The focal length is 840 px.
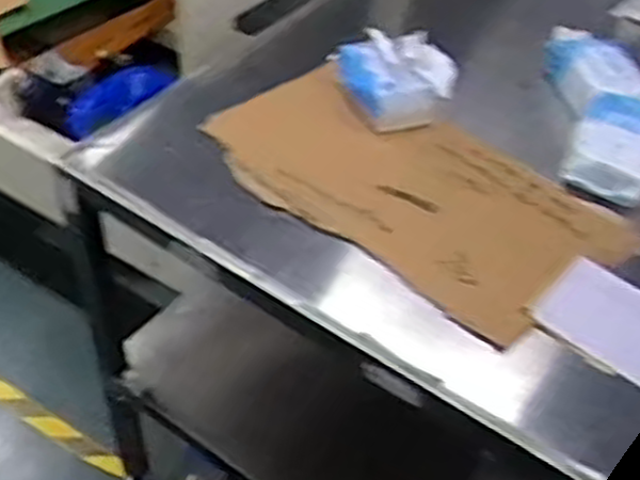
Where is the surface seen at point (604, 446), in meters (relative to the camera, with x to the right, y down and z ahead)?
(0.270, 0.196, 0.804)

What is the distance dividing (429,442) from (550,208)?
15.81 inches

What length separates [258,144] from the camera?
1.115m

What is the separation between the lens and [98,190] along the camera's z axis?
3.483 feet

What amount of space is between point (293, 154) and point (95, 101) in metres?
1.081

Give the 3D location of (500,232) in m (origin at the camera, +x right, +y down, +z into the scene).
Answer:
(0.217, -0.010, 1.015)

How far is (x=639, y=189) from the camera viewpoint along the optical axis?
3.495 feet

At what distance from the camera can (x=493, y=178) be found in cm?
109.8

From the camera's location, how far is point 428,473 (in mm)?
1235

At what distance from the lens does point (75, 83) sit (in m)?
2.071

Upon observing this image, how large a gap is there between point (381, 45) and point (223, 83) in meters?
0.276

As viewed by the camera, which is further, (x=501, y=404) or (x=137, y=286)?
(x=137, y=286)

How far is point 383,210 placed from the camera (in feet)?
3.436

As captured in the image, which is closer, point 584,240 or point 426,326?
point 426,326

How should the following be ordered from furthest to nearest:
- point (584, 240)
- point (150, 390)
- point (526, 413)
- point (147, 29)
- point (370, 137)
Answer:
point (147, 29) > point (150, 390) > point (370, 137) > point (584, 240) > point (526, 413)

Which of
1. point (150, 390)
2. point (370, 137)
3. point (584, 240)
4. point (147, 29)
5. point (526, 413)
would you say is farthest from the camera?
point (147, 29)

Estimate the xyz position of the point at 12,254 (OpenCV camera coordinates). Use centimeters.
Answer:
(-77.7, 3.6, 212.7)

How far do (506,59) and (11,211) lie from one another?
1323mm

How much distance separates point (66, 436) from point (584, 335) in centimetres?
122.0

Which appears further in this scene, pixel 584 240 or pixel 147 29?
pixel 147 29

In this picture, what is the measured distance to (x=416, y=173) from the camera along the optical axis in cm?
110.0

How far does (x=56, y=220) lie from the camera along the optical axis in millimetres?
2004

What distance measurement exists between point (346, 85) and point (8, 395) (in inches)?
43.61
